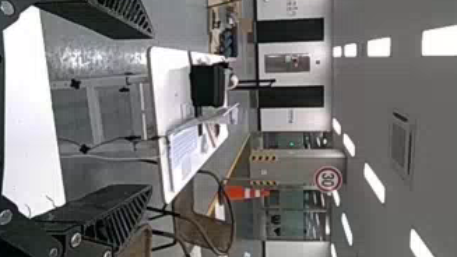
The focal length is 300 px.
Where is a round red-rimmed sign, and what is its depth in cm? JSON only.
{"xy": [327, 176], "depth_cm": 495.0}
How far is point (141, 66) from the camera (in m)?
2.465
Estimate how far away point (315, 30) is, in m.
10.102
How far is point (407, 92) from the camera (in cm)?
400.3
